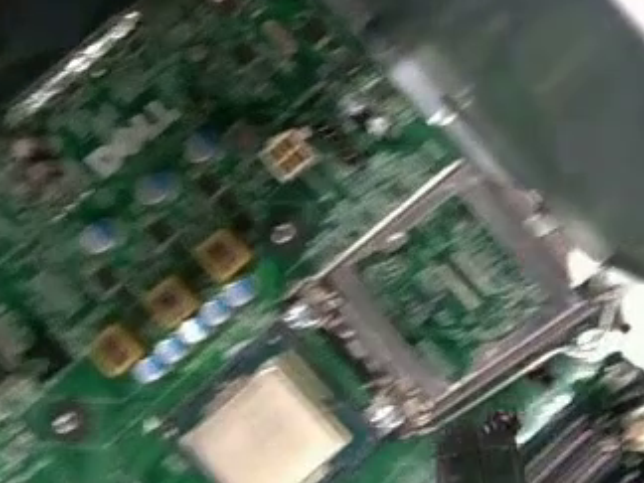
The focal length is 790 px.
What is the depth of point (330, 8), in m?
0.22
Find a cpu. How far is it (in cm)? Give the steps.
Position in the image: (267, 438)
Edges: (217, 481), (327, 389)
Size in the image = √((327 - 217)² + (481 - 389)²) = 143 px
True size ≈ 3.7 cm
Distance = focal length × true size / size in the image = 790 × 3.7 / 143 = 20.4 cm
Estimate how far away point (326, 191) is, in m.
0.21
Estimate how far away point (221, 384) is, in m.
0.20
